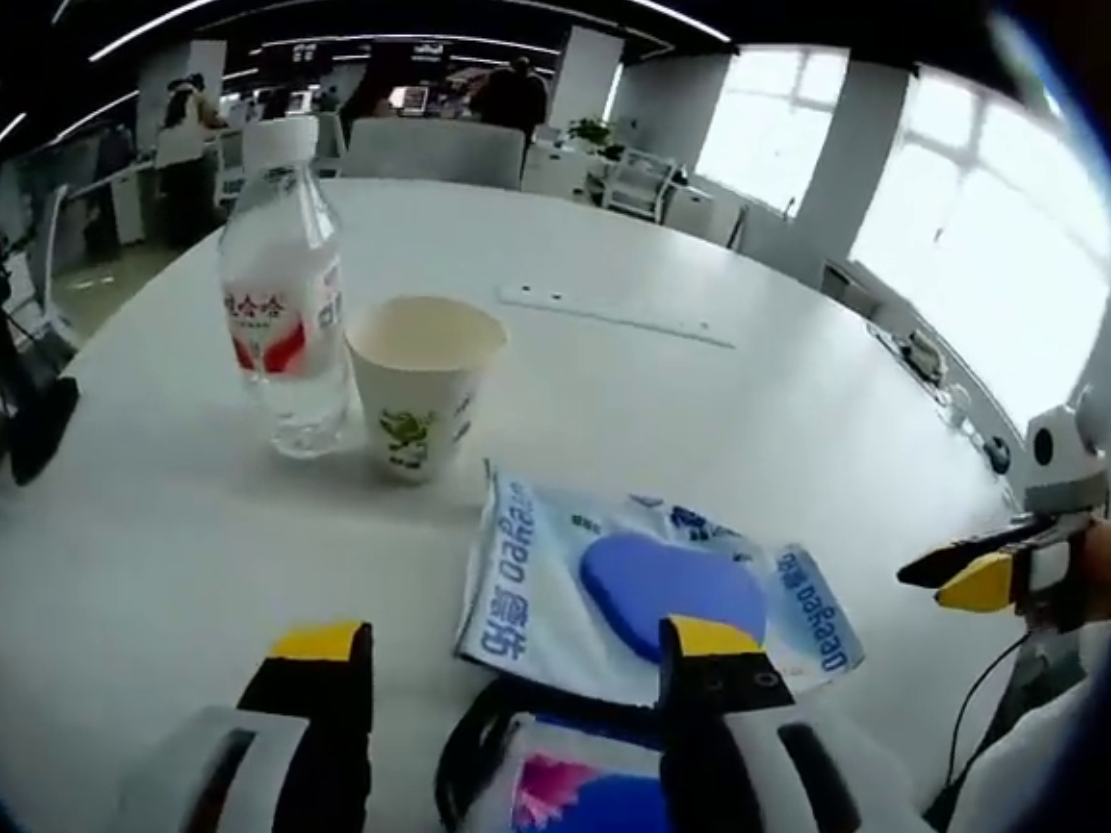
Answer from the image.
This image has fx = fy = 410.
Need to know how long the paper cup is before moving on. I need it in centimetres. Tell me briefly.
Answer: 8.9 centimeters end to end.
